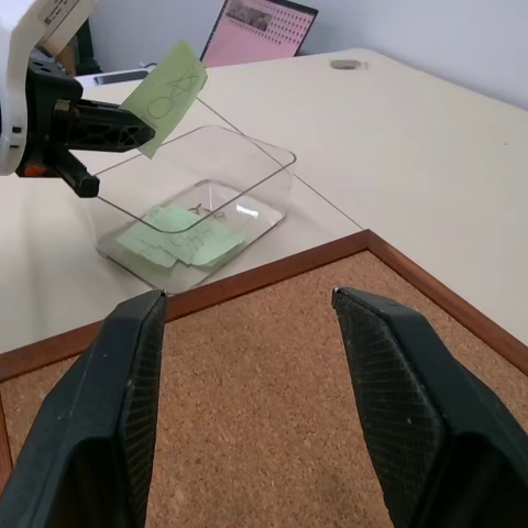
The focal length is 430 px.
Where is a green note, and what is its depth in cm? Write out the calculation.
Location: (166, 98)
Endpoints: (143, 79), (184, 114)
Size in the image = sqrt((184 - 143)**2 + (114 - 79)**2) = 54 px
Physical size ~ 3.6 cm
Distance = focal length * physical size / size in the image = 430 * 3.6 / 54 = 28.7 cm
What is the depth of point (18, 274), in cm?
30.7
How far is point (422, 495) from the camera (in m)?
0.064
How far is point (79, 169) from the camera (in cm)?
24.8
